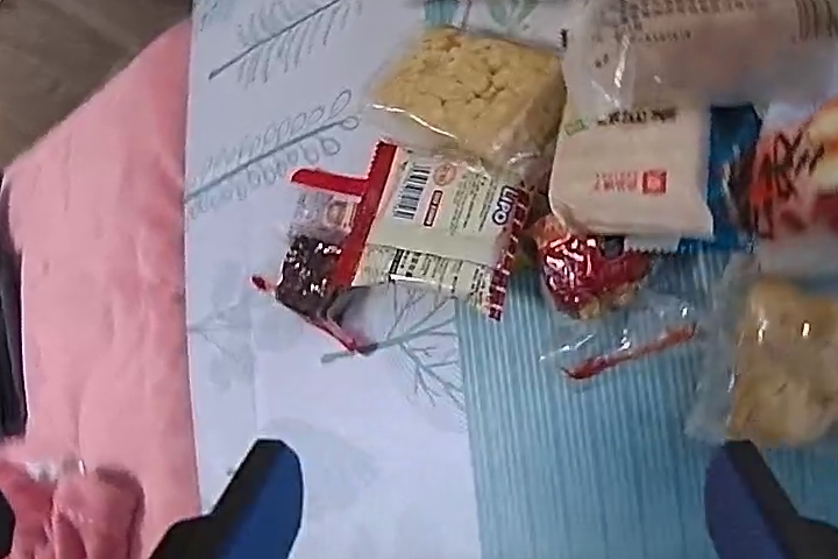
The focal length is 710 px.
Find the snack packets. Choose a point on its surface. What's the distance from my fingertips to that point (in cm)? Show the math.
Where the fingertips would meet: at (508, 458), depth: about 12.9 cm
Snack packets: at (617, 171), depth: about 26.8 cm
Forward = object depth - fingertip depth = 26.8 - 12.9 = 13.9 cm
Right of the fingertips: about 4.3 cm
Down from the fingertips: about -7.1 cm
Distance = sqrt(forward^2 + right^2 + down^2) = sqrt(13.9^2 + 4.3^2 + (-7.1)^2) = 16.2 cm
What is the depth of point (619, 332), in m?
0.298
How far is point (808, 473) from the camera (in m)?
0.252
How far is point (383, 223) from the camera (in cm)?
32.6
